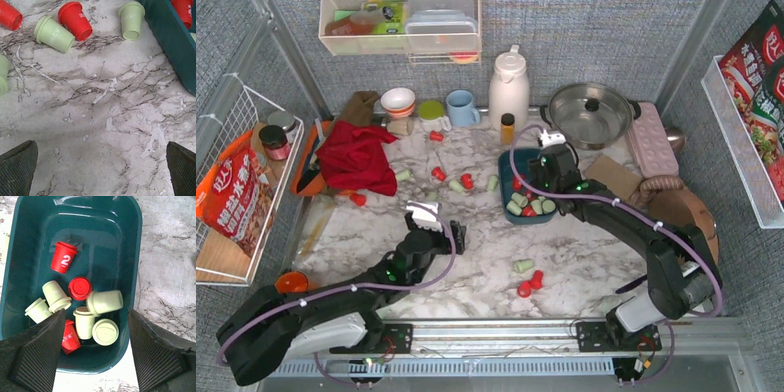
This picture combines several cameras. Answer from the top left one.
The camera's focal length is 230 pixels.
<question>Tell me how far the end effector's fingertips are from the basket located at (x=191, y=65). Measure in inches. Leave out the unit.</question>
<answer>6.9</answer>
